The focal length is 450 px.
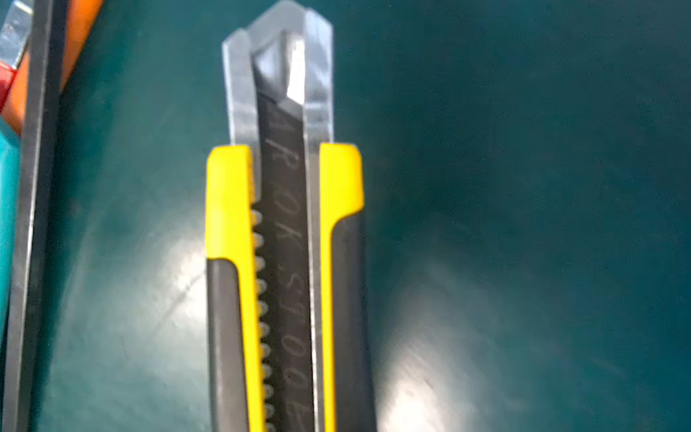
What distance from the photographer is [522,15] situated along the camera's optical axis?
0.386ft

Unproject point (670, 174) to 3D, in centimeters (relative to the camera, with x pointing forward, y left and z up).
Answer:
(12.0, -8.6, 1.0)

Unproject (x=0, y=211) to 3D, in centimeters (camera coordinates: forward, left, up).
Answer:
(13.1, 10.3, 0.1)

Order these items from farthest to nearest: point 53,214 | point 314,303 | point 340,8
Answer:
point 53,214 > point 340,8 > point 314,303

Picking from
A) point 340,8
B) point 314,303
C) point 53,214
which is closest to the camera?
point 314,303

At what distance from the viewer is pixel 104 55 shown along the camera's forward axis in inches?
5.31

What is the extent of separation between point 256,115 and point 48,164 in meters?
0.09

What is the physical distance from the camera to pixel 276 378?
0.09 metres

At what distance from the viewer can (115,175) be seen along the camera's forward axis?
0.14m

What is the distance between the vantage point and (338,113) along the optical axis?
0.422ft

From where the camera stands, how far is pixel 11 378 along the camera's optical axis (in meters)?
0.15

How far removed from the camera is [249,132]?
88 mm

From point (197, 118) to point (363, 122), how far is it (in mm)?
50

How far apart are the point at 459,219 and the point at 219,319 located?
3.00 inches

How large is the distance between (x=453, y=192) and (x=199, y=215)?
78 millimetres

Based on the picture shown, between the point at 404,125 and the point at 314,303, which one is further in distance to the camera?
the point at 404,125

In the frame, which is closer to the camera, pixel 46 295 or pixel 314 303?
pixel 314 303

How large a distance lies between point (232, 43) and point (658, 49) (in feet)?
0.34

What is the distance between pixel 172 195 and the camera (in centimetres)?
14.0

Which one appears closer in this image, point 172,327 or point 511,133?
point 511,133

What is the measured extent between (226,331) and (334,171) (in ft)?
0.11

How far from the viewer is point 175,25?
13.0 centimetres

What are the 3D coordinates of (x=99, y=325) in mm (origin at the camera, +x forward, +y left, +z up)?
(154, 87, -37)
